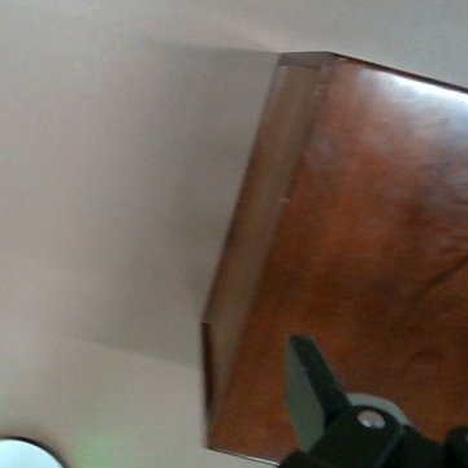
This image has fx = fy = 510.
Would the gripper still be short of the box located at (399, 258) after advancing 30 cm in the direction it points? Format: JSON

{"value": false}

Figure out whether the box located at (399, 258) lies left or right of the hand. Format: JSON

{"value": "right"}

